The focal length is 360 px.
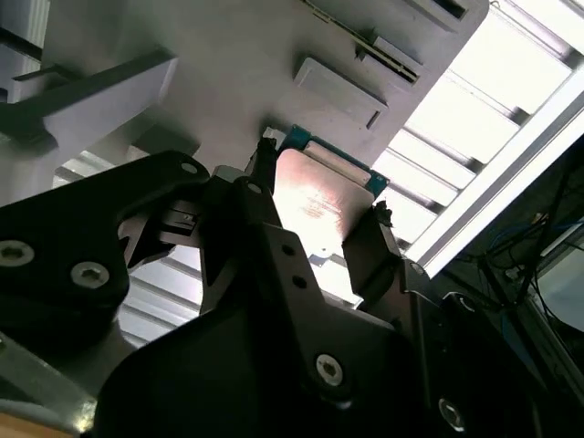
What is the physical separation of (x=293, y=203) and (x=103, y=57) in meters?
0.17

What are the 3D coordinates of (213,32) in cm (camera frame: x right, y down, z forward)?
(-4.5, -10.8, 21.1)

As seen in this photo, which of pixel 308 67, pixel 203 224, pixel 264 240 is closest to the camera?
pixel 264 240

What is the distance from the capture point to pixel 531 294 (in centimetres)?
119.0

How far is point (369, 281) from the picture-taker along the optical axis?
0.13 metres

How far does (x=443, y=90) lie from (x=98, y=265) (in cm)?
22.3

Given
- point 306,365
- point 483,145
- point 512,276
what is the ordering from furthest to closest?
point 512,276 > point 483,145 > point 306,365

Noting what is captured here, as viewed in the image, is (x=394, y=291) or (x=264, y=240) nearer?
(x=264, y=240)

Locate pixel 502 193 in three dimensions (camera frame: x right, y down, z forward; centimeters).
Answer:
(15.2, -1.7, 25.9)

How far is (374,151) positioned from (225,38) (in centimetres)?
11.6

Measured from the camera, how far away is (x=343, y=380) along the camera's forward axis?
6.2 centimetres

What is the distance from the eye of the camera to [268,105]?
23.1cm

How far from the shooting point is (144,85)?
0.19 meters

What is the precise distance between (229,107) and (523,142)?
0.640 ft

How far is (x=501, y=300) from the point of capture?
40.38 inches

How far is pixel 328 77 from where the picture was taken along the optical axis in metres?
0.21

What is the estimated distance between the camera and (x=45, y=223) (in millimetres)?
69

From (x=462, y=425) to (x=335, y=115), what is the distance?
0.20 metres

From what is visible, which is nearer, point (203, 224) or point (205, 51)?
point (203, 224)

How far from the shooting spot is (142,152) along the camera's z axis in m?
0.21

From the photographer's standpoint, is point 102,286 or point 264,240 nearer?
point 102,286

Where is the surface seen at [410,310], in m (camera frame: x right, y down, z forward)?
(0.031, 0.024, 0.093)

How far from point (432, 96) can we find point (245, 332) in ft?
0.68
